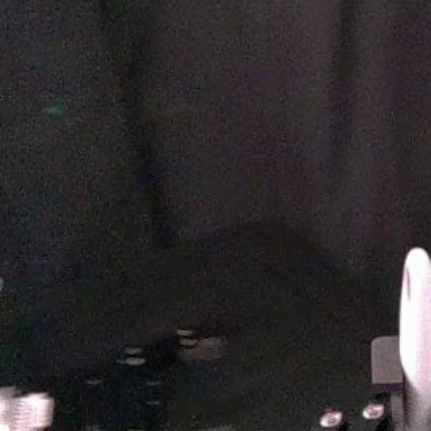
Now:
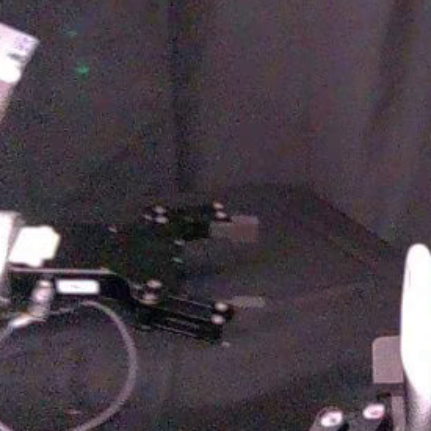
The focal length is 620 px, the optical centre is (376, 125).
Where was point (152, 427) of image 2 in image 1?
out of view
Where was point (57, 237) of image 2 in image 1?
[48, 402]
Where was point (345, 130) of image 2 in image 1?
[306, 172]
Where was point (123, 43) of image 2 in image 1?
[83, 134]
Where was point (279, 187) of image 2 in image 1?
[252, 233]
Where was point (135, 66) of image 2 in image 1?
[99, 153]
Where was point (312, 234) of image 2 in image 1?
[284, 288]
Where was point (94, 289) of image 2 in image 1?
out of view
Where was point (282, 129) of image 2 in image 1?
[247, 180]
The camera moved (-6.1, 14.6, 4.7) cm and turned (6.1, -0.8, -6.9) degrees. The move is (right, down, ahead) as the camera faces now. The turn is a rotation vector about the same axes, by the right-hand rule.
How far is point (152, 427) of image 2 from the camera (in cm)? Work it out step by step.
Match in image 1: out of view, so can't triangulate
Depth ≈ 40.1 cm
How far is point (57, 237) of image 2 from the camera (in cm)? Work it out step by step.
Match in image 1: (48, 402)
Lens distortion: too large to triangulate
Depth ≈ 37.5 cm
